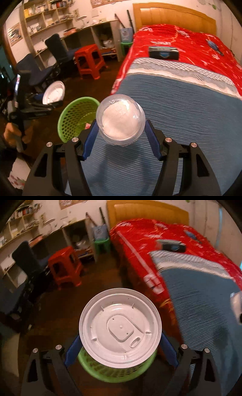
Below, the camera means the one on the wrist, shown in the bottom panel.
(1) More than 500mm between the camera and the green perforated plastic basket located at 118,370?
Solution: no
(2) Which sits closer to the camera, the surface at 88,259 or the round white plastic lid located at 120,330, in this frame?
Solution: From the camera's viewpoint, the closer of the surface at 88,259 and the round white plastic lid located at 120,330 is the round white plastic lid located at 120,330.
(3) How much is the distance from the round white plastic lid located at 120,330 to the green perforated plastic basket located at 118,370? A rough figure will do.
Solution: The green perforated plastic basket located at 118,370 lies at a distance from the round white plastic lid located at 120,330 of about 311mm.
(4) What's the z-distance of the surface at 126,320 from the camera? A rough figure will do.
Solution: The distance from the camera to the surface at 126,320 is 113mm.
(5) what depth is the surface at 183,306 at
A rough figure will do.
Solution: By my estimate, the surface at 183,306 is 210mm from the camera.
